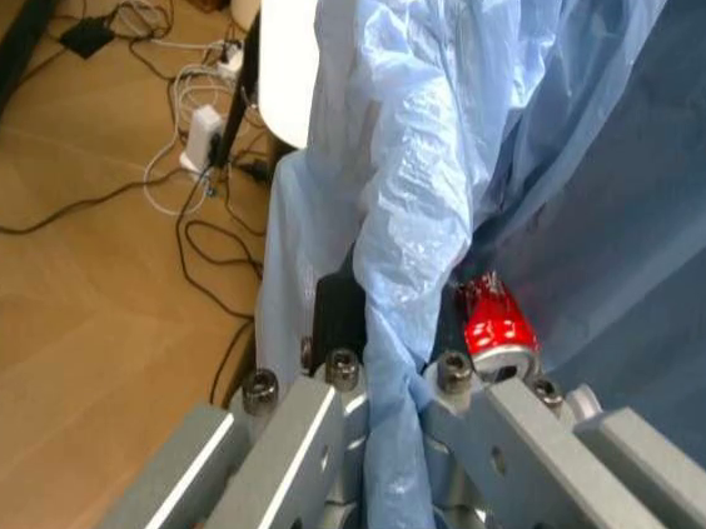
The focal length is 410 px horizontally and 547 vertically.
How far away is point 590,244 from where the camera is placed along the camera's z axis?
207 mm

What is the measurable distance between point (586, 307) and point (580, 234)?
3.0 cm

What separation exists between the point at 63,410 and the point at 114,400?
92 millimetres

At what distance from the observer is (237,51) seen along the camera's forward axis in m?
1.634

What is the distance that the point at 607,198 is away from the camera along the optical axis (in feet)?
0.646

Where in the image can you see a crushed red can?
[495,333]

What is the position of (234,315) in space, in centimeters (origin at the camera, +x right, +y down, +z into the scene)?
(-31.9, 10.5, 108.3)

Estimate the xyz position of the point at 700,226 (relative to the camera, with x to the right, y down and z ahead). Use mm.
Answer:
(151, -12, 179)

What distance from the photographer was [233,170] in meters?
1.348

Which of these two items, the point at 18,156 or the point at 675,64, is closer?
the point at 675,64

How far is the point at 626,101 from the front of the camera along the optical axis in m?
0.180

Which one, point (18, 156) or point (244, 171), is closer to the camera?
point (18, 156)

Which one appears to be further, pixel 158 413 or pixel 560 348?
pixel 158 413

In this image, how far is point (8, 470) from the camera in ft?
2.368

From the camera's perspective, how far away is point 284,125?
0.883 ft

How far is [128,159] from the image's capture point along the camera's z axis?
3.840 feet

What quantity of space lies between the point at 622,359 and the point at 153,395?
91.8 cm

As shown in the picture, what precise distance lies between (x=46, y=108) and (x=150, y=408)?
768mm

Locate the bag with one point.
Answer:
(397,338)
